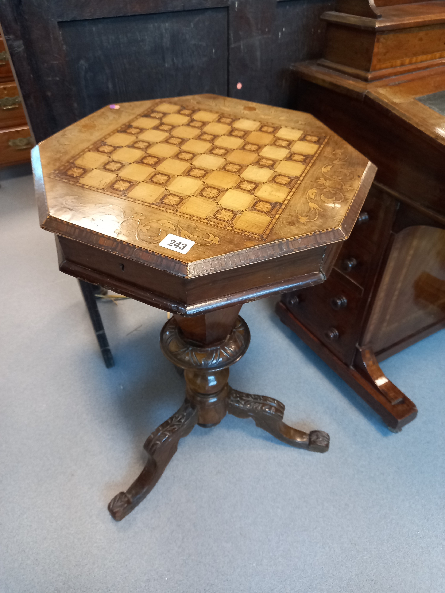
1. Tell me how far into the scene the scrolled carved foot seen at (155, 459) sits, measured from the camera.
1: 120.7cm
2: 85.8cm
2
